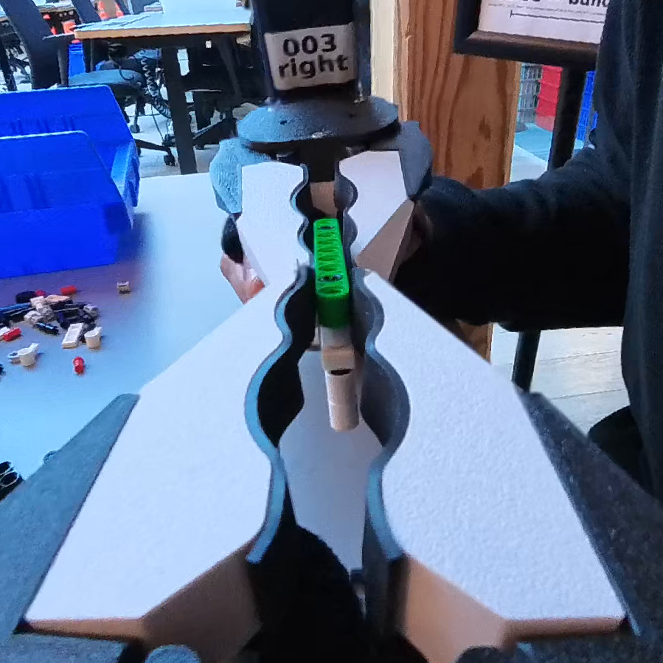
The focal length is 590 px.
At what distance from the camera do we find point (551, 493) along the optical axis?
0.079 meters

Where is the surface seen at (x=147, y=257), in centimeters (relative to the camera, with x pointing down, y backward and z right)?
(-5.9, -47.6, -14.7)

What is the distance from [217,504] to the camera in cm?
7.7

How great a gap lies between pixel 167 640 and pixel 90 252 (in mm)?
434

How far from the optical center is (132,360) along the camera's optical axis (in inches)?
13.60

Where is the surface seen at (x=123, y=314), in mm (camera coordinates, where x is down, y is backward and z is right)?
(-11, -394, -138)

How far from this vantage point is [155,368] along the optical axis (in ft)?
1.108

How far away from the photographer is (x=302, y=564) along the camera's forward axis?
0.214m

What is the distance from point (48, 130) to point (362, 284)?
1.839 ft

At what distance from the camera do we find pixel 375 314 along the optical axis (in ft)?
0.387

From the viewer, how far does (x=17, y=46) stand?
501.6 centimetres

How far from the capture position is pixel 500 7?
0.623 metres

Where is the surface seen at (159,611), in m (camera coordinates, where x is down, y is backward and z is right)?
(0.030, -0.064, -0.019)

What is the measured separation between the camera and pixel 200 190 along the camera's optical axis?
0.619 m
